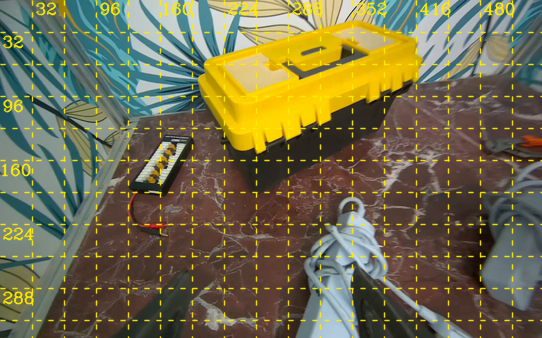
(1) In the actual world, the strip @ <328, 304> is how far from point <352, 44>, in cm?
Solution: 35.9 cm
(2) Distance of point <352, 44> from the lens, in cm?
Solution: 31.6 cm
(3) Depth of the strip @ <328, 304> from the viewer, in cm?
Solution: 20.8 cm
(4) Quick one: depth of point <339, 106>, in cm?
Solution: 27.9 cm
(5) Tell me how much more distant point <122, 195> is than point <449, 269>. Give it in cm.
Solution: 9.4 cm
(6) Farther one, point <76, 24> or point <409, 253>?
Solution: point <76, 24>
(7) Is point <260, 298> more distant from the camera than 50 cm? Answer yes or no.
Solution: no
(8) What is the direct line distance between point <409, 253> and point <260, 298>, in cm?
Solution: 22.8 cm
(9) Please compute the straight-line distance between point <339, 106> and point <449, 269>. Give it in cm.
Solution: 26.7 cm
